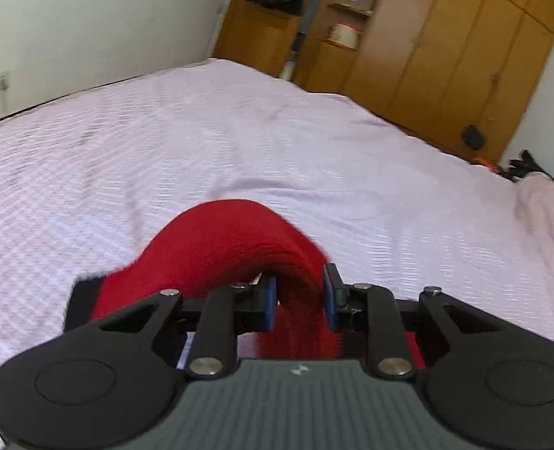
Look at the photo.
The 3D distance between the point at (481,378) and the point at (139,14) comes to 221.0 cm.
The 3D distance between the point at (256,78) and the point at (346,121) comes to 40.4 cm.
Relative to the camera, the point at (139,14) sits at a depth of 155.4 cm.
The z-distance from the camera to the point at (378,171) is 76.8 cm.
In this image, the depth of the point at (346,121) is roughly 109.7 cm.
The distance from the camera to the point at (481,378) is 5.1 cm.
